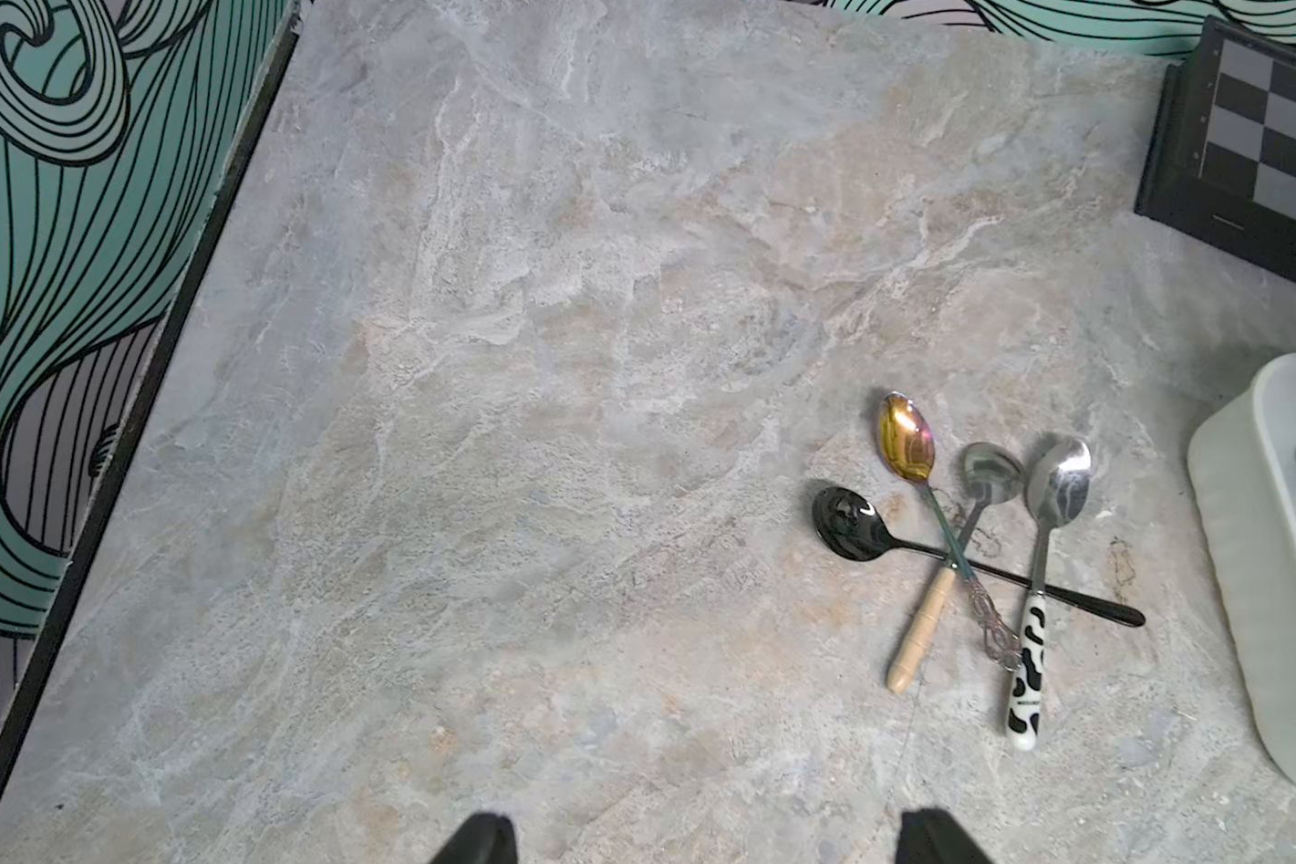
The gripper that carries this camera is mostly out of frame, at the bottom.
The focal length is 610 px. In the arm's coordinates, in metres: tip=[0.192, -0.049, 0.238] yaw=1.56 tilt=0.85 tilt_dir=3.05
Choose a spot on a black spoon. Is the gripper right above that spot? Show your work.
Black spoon: pixel (850, 525)
Going straight down, the gripper lands at: (669, 781)
Offset right in the picture ~ 0.102 m
Offset up in the picture ~ 0.126 m
Picture right, in the arm's axes = (cos(yaw), sin(yaw)) = (cos(1.56), sin(1.56)) = (0.011, 1.000)
Picture up, in the arm's axes = (-sin(yaw), cos(yaw)) = (-1.000, 0.011)
Move = offset right * picture right + offset up * picture up = 0.102 * (0.011, 1.000) + 0.126 * (-1.000, 0.011) = (-0.125, 0.103) m
New position = tip + move = (0.192, -0.049) + (-0.125, 0.103) = (0.067, 0.054) m
Length of the move = sqrt((-0.125)**2 + 0.103**2) = 0.162 m
Lined up (within 0.02 m)? 0.162 >= 0.02, so no
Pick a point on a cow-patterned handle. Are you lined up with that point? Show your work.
Cow-patterned handle: pixel (1032, 655)
Going straight down, the gripper lands at: (669, 781)
Offset right in the picture ~ 0.199 m
Offset up in the picture ~ 0.058 m
Picture right, in the arm's axes = (cos(yaw), sin(yaw)) = (cos(1.56), sin(1.56)) = (0.011, 1.000)
Picture up, in the arm's axes = (-sin(yaw), cos(yaw)) = (-1.000, 0.011)
Move = offset right * picture right + offset up * picture up = 0.199 * (0.011, 1.000) + 0.058 * (-1.000, 0.011) = (-0.056, 0.200) m
New position = tip + move = (0.192, -0.049) + (-0.056, 0.200) = (0.136, 0.151) m
Length of the move = sqrt((-0.056)**2 + 0.200**2) = 0.208 m
Lined up (within 0.02 m)? 0.208 >= 0.02, so no
